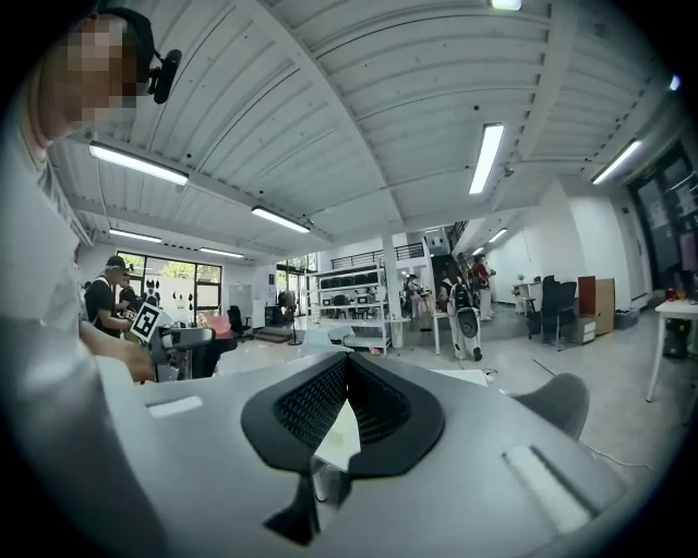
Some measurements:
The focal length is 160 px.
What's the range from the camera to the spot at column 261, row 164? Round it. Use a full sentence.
From the viewpoint of this photo, the spot at column 261, row 164 is 1.75 m away.
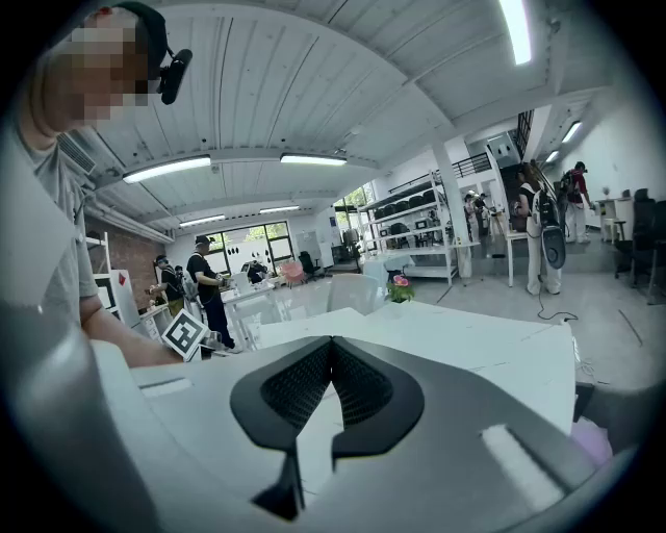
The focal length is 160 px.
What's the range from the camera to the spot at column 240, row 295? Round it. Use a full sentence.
From the viewpoint of this photo, the spot at column 240, row 295 is 1.66 m away.
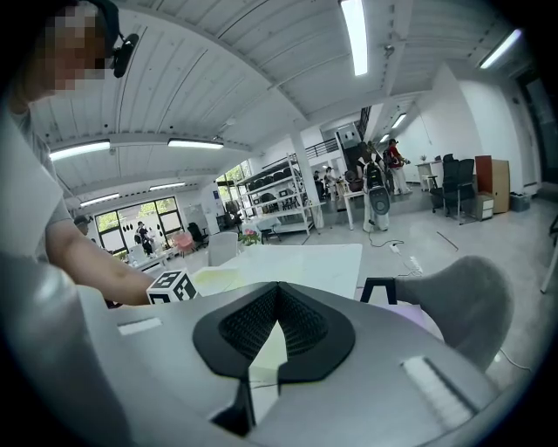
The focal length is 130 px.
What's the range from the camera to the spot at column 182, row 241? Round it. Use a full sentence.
From the viewpoint of this photo, the spot at column 182, row 241 is 4.27 m away.
